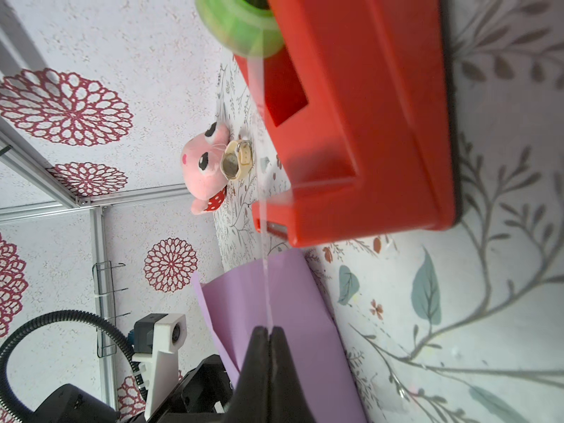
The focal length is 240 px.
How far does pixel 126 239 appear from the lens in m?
0.767

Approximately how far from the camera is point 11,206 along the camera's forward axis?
65.8 centimetres

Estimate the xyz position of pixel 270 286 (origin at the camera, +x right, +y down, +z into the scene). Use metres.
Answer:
(-0.009, 0.052, 0.180)

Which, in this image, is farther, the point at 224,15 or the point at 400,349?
the point at 400,349

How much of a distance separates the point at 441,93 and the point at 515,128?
23 millimetres

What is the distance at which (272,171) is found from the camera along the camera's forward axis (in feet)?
0.842

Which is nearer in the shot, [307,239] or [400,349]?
[307,239]

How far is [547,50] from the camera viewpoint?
0.066 metres

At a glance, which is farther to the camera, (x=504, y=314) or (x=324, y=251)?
(x=324, y=251)

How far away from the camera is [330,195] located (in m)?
0.074

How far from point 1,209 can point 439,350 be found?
105.3 centimetres

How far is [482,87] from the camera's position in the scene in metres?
0.080

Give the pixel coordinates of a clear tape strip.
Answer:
(264,238)

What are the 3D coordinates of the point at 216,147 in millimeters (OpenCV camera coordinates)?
(-109, -99, 381)

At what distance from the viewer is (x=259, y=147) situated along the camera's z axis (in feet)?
0.917

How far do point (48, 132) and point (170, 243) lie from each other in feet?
1.459

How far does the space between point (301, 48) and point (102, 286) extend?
0.865 metres

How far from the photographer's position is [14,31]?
0.300 m
